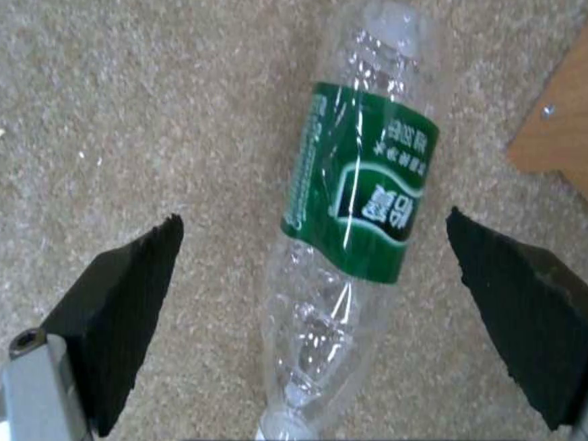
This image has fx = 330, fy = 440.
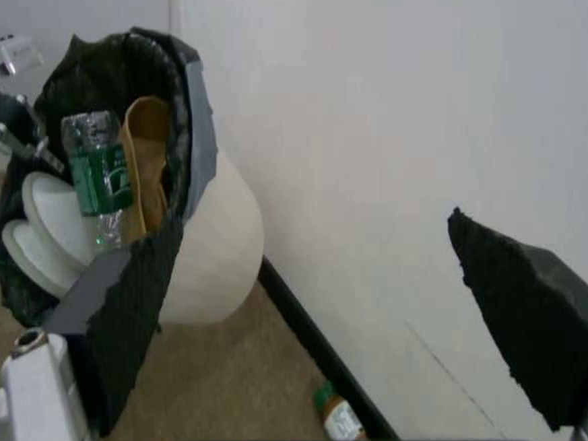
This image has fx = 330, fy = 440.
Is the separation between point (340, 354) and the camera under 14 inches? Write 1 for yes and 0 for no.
0
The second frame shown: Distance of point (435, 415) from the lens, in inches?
19.3 inches
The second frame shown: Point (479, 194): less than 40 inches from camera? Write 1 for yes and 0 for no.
1
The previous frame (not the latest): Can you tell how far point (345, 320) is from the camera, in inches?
5.8 inches
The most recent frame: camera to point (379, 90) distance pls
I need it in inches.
17.6 inches
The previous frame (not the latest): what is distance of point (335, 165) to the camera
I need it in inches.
5.5 inches
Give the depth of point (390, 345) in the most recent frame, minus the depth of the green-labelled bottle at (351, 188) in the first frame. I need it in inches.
15.3 inches
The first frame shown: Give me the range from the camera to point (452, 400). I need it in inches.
8.3 inches
